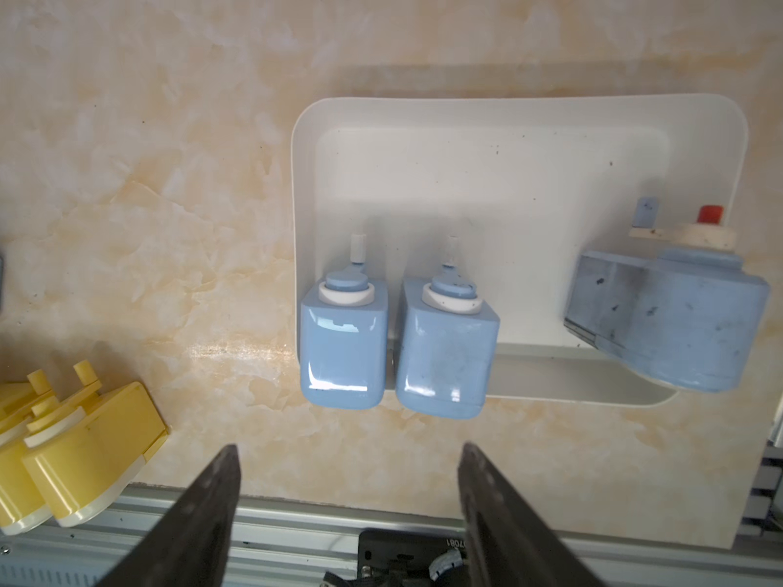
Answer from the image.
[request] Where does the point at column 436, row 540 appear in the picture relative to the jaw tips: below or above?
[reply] below
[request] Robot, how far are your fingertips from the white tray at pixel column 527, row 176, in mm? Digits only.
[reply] 231
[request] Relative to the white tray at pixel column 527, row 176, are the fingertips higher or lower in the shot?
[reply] lower
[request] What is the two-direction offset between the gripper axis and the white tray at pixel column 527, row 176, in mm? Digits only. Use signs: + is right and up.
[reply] (128, 46)
